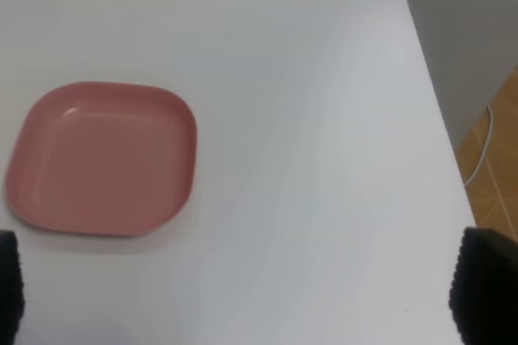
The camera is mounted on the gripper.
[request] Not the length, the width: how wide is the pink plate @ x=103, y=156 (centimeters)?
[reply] 13.5 cm.
